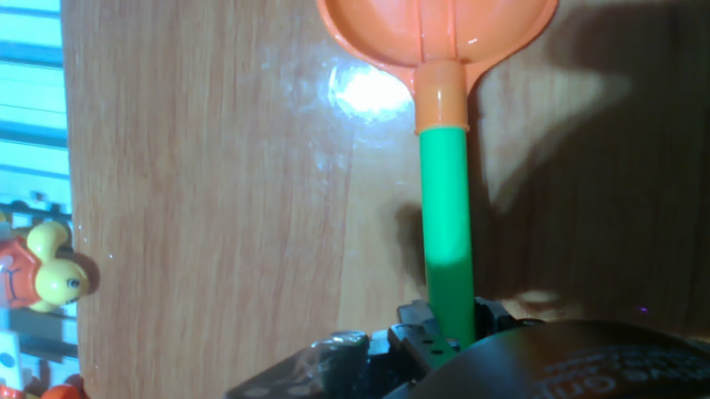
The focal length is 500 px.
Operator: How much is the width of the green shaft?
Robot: 0.7 in.
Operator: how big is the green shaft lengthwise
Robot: 3.0 in.
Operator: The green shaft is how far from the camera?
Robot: 7.2 in.
